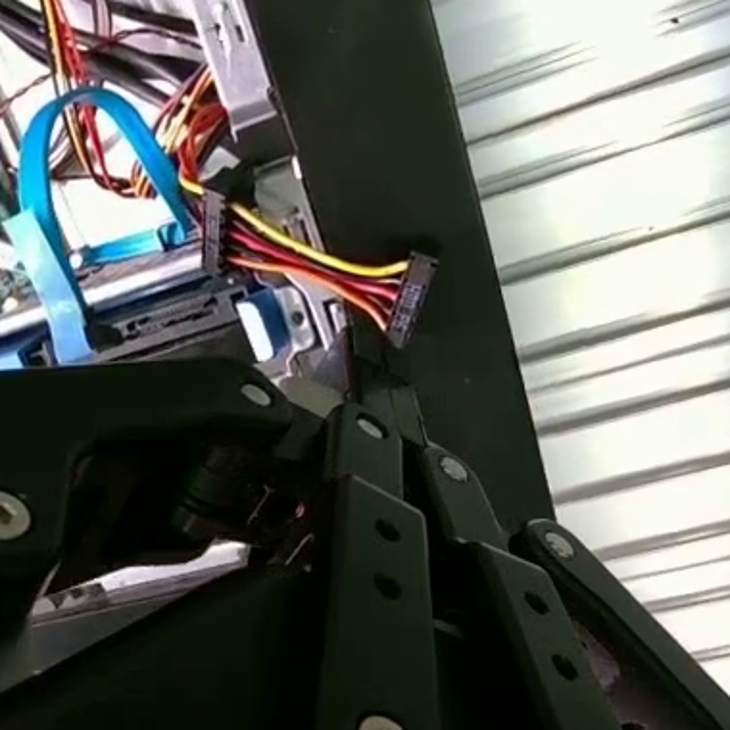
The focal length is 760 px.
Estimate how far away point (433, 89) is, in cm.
15.8
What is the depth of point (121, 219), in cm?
34.0
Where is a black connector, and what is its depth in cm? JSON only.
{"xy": [413, 287], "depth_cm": 15.8}
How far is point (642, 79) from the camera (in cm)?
30.5
